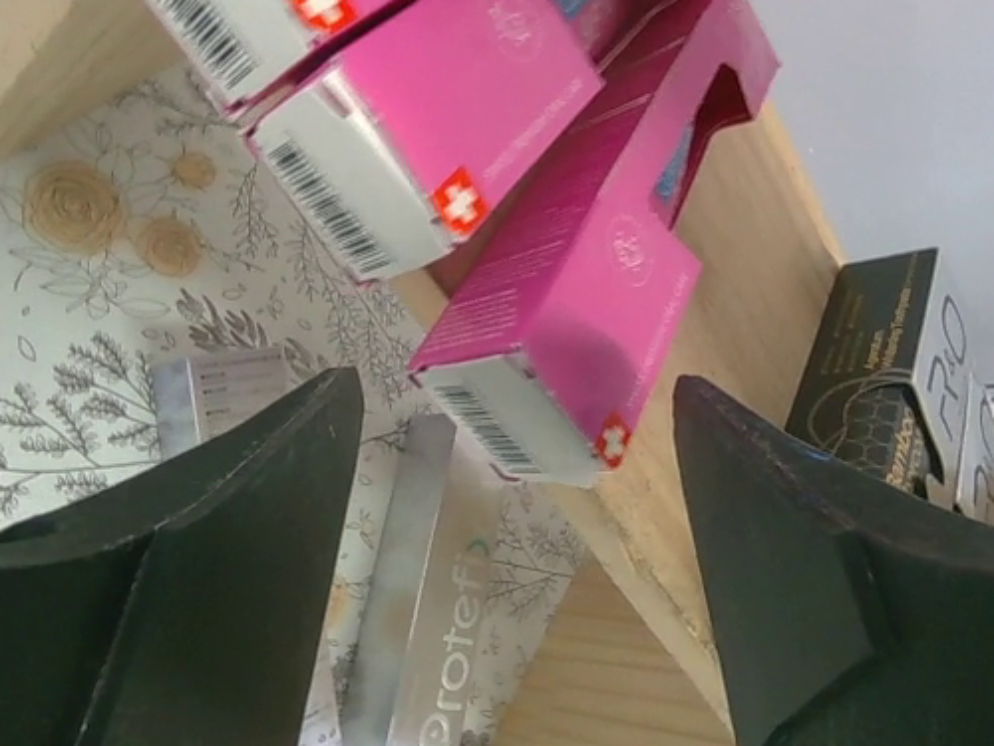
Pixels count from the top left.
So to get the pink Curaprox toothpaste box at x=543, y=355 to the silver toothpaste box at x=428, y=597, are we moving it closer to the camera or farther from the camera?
farther
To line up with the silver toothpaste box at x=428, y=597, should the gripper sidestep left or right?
left
